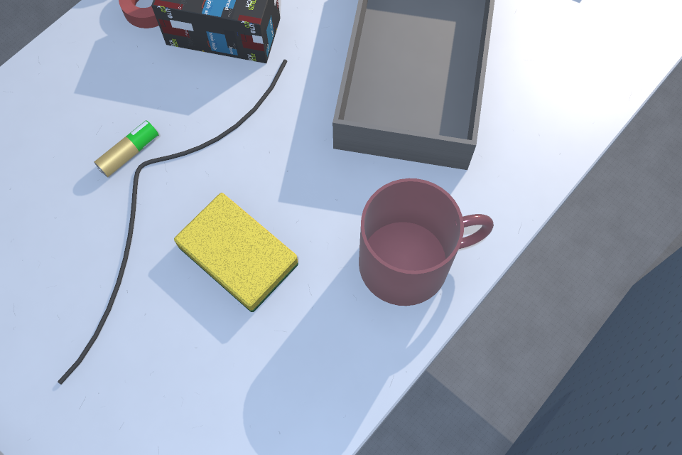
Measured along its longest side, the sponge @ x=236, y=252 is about 4 in.
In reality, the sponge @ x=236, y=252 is 3 in wide.
